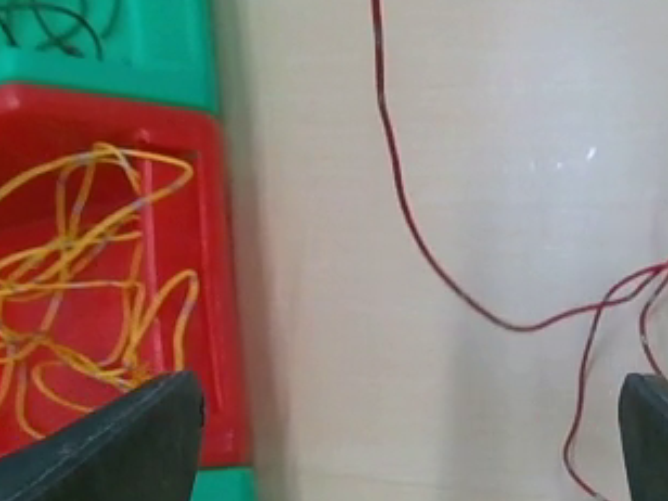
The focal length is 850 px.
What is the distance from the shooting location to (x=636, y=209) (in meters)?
0.268

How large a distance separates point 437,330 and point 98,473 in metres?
0.188

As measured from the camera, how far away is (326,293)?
30.3 centimetres

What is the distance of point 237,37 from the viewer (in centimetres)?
34.3

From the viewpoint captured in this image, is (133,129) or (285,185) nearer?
(133,129)

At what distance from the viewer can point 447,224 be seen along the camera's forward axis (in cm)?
29.2

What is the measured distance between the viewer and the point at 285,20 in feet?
1.104

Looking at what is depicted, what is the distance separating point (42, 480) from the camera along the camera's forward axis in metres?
0.098

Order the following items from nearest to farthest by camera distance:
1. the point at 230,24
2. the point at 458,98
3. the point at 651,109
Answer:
the point at 651,109 < the point at 458,98 < the point at 230,24

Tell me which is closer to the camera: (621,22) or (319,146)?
(621,22)

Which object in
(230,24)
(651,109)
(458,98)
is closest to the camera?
(651,109)

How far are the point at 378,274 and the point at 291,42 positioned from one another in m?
0.100

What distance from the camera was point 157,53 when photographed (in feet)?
0.982

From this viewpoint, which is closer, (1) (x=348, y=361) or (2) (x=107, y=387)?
(1) (x=348, y=361)

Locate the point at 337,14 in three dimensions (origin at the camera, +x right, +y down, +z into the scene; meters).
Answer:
(0.002, -0.089, 0.328)

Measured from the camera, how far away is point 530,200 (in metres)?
0.283

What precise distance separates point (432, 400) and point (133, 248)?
12.5 cm

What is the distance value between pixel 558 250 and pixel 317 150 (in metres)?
0.097

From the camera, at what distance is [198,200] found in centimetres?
29.0

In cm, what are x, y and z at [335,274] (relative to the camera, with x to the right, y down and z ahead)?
(0.1, 0.9, 30.4)

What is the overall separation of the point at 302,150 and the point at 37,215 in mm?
100

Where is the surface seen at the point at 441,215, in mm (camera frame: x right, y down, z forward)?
(38, -12, 294)

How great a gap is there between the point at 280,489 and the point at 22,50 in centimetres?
16.3
